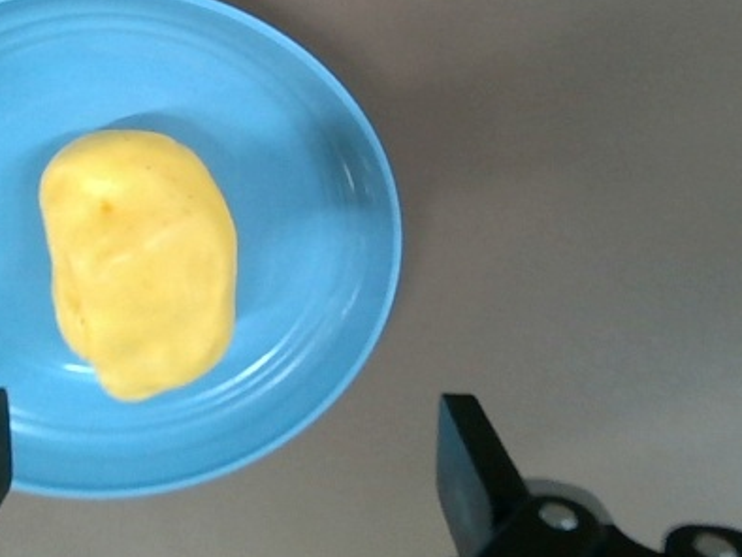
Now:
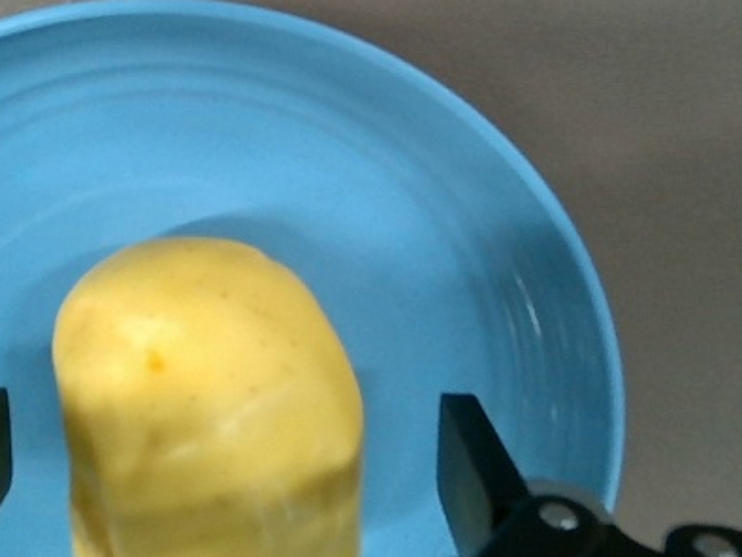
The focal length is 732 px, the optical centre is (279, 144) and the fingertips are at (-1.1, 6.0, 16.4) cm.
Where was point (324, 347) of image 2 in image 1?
[210, 197]
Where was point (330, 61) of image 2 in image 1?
[219, 17]
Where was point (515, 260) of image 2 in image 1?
[336, 140]
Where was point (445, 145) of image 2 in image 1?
[292, 69]
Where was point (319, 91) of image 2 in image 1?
[213, 33]
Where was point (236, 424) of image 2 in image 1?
[155, 243]
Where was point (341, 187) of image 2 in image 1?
[228, 93]
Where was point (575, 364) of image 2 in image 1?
[372, 203]
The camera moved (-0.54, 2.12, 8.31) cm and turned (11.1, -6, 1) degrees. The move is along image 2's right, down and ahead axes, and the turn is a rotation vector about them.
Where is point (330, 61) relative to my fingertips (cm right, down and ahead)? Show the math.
In image 1: (219, 17)
Lens distortion: small
Corrected for the turn = (219, 17) rotated by (-11.1, 6, -1) degrees = (295, 161)
Parallax in y = 161 − 61 = 100 px
Pixels from centre = 161 − 144 = 17 px
Depth = (focal length × move down − pixels from centre × move ahead) ÷ parallax = (732 × 2.12 − 17 × 8.31) ÷ 100 = (1551.84 − 141.27) ÷ 100 = 1410.57 ÷ 100 = 14.1 cm
Right of the camera = (x − centre x) × depth ÷ focal length = (330 − 279) × 14.1 ÷ 732 = 1.0 cm
Down from the camera = (y − centre y) × depth ÷ focal length = (61 − 144) × 14.1 ÷ 732 = -1.6 cm
Offset = (right, down, depth) − fingertips = (1.0, -1.6, 14.1) − (-1.1, 6.0, 16.4) = (2.1, -7.6, -2.3) cm
Between the fingers? no
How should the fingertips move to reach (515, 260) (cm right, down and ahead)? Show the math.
In image 1: (336, 140)
Lens distortion: small
Corrected for the turn = (336, 140) rotated by (-11.1, 6, -1) degrees = (417, 283)
Parallax in x = 417 − 515 = -98 px
Pixels from centre = 417 − 279 = 138 px
Depth = (focal length × move right − pixels from centre × move ahead) ÷ parallax = (732 × (-0.54) − 138 × 8.31) ÷ (-98) = (-395.28 − 1146.78) ÷ (-98) = -1542.06 ÷ (-98) = 15.7 cm
Right of the camera = (x − centre x) × depth ÷ focal length = (515 − 279) × 15.7 ÷ 732 = 5.1 cm
Down from the camera = (y − centre y) × depth ÷ focal length = (260 − 144) × 15.7 ÷ 732 = 2.5 cm
Offset = (right, down, depth) − fingertips = (5.1, 2.5, 15.7) − (-1.1, 6.0, 16.4) = (6.2, -3.5, -0.7) cm
Between the fingers? no
